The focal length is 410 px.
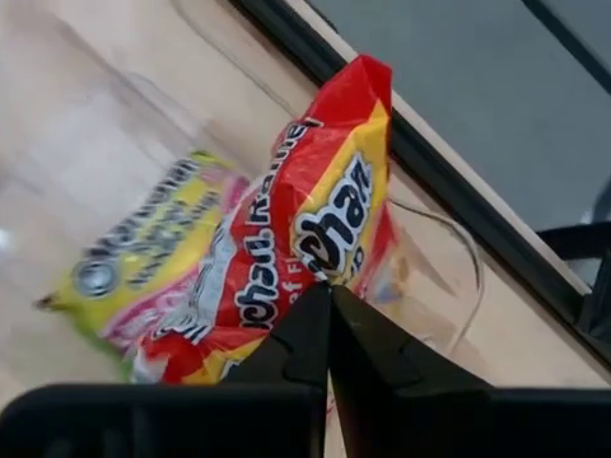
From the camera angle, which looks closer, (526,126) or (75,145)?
(75,145)

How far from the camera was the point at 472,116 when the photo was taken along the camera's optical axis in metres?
1.419

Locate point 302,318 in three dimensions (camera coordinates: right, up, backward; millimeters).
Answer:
(-1, -18, -82)

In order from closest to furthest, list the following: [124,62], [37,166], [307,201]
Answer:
[307,201] → [37,166] → [124,62]

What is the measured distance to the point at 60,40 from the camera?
26.3 centimetres

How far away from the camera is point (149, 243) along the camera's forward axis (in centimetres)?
21.8

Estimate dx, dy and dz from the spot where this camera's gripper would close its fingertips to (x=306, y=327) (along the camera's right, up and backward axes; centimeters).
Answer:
(-0.7, 0.1, 3.2)

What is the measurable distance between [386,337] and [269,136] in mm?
241

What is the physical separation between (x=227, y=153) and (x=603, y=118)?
1.798 m

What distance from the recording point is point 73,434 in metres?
0.035

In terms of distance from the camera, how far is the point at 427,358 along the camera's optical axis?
0.220 ft

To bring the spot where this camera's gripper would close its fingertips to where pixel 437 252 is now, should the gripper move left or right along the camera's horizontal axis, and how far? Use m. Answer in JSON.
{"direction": "right", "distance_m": 0.094}

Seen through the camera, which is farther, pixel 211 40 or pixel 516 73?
pixel 516 73

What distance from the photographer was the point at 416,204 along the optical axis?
322 mm

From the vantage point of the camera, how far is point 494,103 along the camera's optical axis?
1.454 meters

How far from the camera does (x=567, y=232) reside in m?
0.385

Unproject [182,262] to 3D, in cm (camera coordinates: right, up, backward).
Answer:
(-6.6, -1.8, -22.1)

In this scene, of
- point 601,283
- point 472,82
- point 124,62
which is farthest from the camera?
point 472,82

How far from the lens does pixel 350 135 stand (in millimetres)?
122

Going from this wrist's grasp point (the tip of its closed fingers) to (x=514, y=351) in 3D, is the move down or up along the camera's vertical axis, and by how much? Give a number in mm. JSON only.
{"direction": "down", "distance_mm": 78}

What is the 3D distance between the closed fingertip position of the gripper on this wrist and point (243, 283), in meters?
0.025

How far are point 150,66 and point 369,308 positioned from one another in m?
0.257

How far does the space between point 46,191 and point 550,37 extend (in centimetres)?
184.4

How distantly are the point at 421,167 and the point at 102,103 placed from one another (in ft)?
0.752

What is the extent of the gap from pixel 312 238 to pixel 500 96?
1.589 m

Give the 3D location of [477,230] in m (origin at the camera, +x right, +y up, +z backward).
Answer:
(0.132, -0.002, -0.322)

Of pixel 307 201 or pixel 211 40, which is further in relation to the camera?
pixel 211 40
